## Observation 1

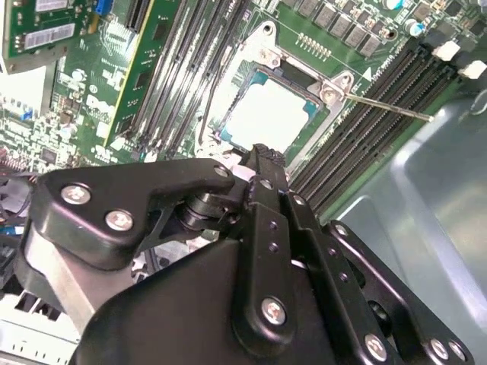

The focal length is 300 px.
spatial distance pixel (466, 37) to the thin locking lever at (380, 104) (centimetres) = 5.4
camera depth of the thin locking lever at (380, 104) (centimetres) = 19.1
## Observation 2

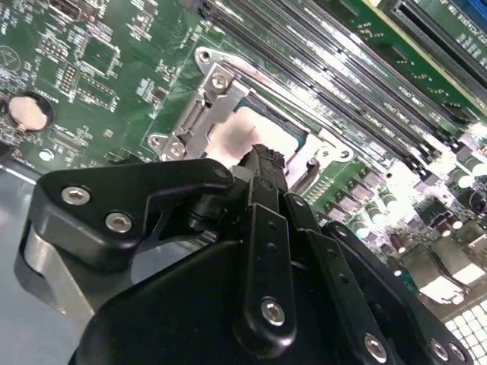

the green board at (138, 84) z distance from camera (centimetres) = 15.9
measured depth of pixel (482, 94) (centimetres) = 14.9
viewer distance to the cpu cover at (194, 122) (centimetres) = 16.3
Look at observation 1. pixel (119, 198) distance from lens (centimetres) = 7.4
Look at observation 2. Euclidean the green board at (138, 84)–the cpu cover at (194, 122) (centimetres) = 3.5
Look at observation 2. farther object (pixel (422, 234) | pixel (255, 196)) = pixel (422, 234)
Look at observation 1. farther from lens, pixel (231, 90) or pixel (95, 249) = pixel (231, 90)
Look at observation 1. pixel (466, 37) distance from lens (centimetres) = 16.6
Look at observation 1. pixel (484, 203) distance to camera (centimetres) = 14.5
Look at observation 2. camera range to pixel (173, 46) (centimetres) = 14.9
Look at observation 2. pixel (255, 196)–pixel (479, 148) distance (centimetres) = 14.5
